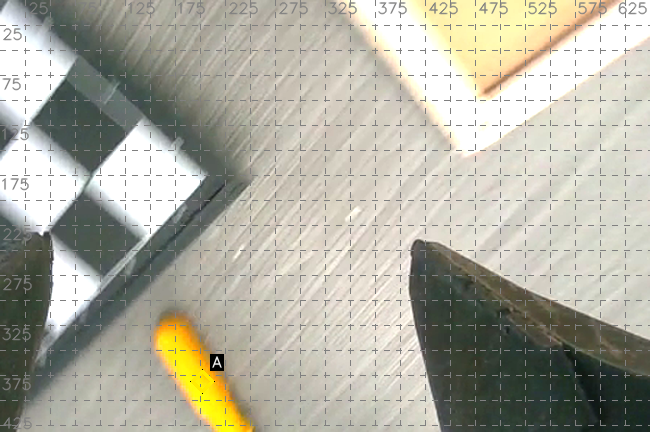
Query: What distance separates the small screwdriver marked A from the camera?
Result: 0.304 meters.
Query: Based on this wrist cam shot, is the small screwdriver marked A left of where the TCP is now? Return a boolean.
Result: True
